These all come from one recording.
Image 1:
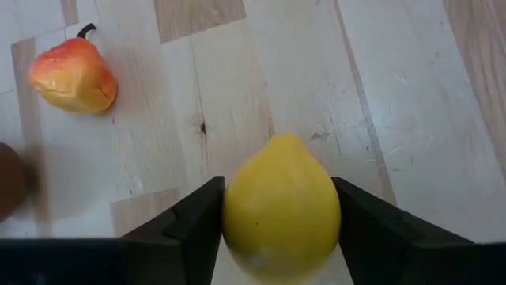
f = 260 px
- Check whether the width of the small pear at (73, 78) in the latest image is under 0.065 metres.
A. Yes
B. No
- A
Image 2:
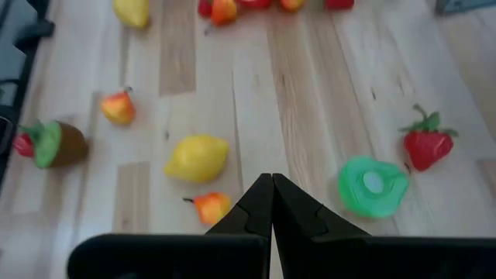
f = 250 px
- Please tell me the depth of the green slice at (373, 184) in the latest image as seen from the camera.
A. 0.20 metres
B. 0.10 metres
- A
